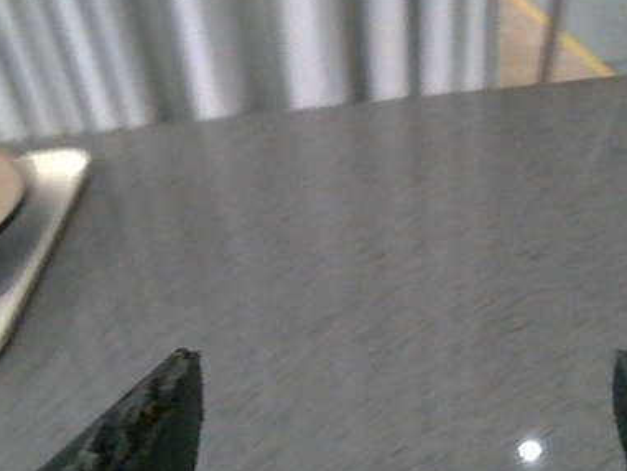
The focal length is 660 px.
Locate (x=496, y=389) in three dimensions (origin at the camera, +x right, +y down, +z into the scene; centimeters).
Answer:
(9.1, 7.6, 32.2)

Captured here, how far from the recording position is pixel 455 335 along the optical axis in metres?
0.358

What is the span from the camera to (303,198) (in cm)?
49.5

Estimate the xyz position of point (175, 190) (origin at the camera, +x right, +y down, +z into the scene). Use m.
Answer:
(-0.108, -0.036, 0.519)

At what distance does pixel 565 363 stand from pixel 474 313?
58mm

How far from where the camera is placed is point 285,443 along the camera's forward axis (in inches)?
12.02

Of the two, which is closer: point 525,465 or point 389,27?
point 525,465

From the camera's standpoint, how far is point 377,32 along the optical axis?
0.607 m

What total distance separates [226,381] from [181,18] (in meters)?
0.382

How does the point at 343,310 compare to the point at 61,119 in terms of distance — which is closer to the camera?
the point at 343,310

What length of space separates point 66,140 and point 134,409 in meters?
0.577

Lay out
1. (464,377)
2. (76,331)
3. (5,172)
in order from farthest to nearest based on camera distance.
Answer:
(5,172) → (76,331) → (464,377)

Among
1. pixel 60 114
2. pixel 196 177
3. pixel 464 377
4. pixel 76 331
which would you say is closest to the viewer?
pixel 464 377

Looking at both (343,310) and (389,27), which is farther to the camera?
(389,27)

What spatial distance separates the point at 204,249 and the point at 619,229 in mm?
279

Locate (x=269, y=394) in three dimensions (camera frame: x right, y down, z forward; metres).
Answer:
(-0.022, 0.080, 0.332)

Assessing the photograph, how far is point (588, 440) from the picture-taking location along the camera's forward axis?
0.292 m

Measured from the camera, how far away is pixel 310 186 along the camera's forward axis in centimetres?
50.9

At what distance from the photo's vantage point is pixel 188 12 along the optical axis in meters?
0.596

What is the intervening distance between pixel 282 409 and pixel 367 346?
0.199ft

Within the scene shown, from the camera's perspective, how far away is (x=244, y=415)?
0.320m

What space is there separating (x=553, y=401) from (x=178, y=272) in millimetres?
239

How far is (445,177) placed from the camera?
0.506 meters
